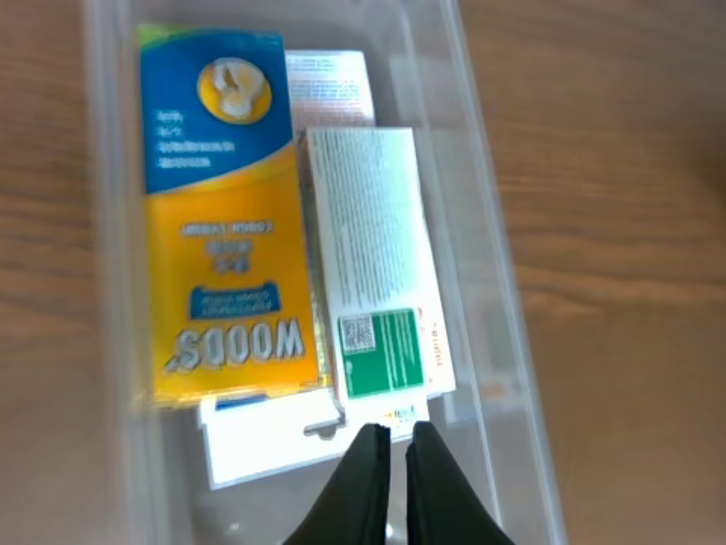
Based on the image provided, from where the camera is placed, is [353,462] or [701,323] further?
[701,323]

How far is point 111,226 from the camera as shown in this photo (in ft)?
0.780

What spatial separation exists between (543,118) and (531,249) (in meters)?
0.093

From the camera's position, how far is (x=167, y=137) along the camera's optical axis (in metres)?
0.183

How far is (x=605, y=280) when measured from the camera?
0.312 meters

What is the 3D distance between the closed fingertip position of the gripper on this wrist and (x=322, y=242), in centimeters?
12.3

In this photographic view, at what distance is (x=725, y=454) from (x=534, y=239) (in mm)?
195

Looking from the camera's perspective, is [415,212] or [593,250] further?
[593,250]

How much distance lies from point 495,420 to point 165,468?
6.67 inches

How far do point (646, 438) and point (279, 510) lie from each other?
22.7 cm

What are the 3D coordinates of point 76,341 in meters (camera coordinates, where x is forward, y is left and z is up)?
(0.224, 0.127, -0.031)

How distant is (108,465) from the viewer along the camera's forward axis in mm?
218

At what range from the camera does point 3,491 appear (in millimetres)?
206

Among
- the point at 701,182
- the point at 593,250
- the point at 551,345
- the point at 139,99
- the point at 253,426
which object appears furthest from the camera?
the point at 701,182

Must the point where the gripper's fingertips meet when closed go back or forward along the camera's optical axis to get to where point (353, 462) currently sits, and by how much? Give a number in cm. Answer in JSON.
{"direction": "back", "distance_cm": 1.9}

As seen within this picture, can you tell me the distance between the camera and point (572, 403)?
287mm

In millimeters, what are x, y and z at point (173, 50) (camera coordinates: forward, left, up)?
(191, 72, 85)

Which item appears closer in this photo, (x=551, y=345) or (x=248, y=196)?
(x=248, y=196)

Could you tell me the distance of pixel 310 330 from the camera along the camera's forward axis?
0.602 feet

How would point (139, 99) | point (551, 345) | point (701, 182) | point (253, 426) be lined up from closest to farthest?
point (139, 99) → point (253, 426) → point (551, 345) → point (701, 182)

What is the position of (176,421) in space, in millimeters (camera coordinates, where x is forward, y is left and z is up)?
(229, 85, -68)

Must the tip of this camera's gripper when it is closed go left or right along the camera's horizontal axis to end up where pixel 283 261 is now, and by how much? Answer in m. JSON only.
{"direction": "left", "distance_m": 0.034}

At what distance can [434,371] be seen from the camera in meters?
0.209

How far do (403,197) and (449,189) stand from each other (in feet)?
0.262

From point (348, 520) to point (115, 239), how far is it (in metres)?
0.214

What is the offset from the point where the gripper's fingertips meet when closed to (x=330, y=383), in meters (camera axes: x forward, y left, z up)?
(0.112, 0.017, -0.013)

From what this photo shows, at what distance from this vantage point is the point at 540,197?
1.017 ft
